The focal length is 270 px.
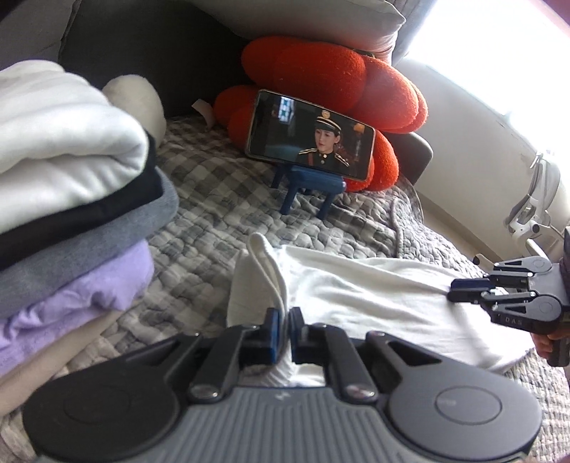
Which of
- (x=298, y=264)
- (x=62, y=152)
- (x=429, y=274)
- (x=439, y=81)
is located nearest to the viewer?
(x=62, y=152)

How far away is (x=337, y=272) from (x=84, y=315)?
0.685 feet

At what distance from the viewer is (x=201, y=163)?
290mm

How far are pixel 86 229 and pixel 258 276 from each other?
104 millimetres

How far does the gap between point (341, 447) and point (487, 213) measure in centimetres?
247.3

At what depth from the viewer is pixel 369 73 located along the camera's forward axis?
30.9cm

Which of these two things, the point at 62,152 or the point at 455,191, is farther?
the point at 455,191

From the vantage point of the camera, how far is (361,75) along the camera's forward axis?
304mm

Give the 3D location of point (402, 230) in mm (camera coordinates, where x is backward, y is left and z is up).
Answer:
(-344, -168, 28)

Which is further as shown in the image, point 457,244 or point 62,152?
point 457,244

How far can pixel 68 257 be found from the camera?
0.10 metres

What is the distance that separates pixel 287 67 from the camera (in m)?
0.31

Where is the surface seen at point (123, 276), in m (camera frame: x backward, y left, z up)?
(-0.135, 0.092, -0.015)

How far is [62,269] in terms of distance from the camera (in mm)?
98

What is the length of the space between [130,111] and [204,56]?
0.27 metres

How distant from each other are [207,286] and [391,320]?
0.16m

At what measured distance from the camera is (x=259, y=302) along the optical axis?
161mm

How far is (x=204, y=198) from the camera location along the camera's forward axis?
27.8 centimetres

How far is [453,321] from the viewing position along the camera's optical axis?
0.786 ft

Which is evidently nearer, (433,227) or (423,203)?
(433,227)

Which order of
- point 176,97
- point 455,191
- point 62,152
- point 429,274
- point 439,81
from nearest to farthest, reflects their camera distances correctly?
point 62,152 < point 429,274 < point 176,97 < point 439,81 < point 455,191

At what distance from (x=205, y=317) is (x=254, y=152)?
0.566 ft

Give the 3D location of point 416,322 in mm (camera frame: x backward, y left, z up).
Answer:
(-224, -128, -68)
